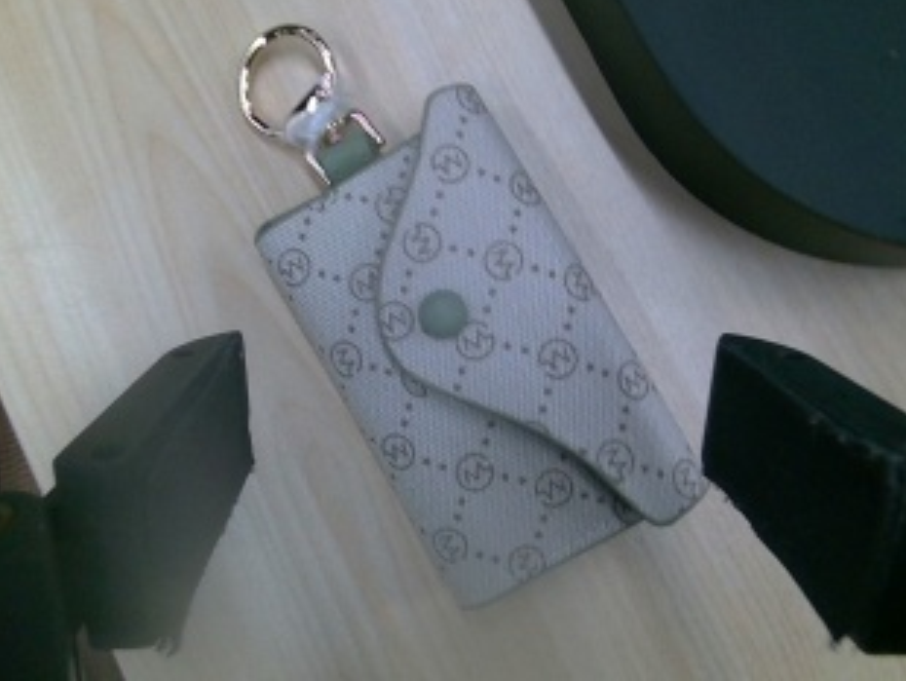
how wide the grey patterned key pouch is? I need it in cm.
6.1 centimeters
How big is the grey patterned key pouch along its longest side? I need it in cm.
10.0 centimeters
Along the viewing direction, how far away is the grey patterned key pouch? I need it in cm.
13.5 centimeters
